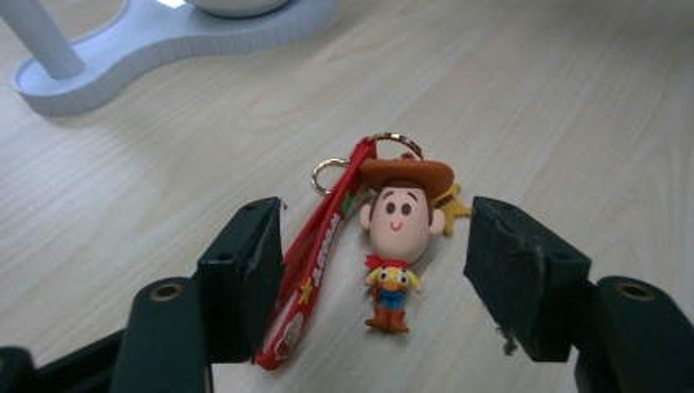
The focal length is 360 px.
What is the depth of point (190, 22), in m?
0.249
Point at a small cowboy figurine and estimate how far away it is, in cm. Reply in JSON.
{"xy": [401, 220], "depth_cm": 14.0}
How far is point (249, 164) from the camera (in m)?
0.189
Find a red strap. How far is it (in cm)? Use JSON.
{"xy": [310, 249], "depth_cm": 14.9}
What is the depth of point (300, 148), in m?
0.196
